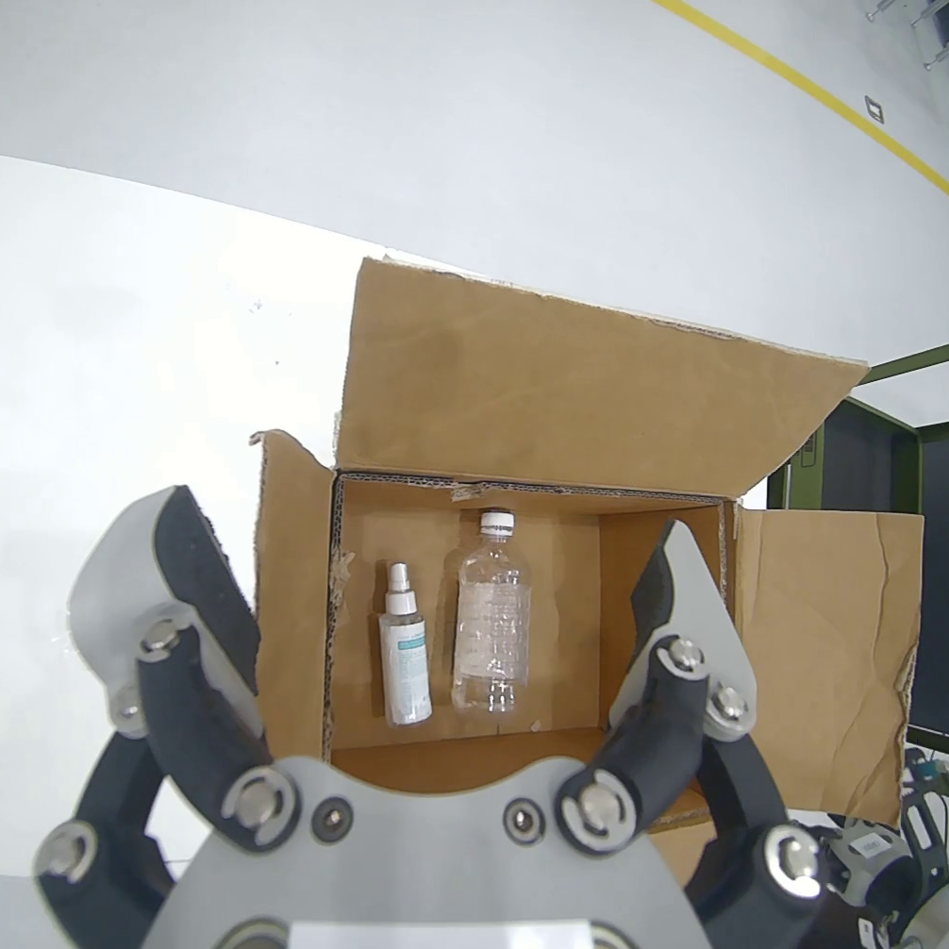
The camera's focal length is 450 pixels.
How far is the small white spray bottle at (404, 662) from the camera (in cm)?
37.6
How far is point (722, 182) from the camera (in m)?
1.446
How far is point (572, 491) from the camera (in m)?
0.305
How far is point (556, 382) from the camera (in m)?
0.225
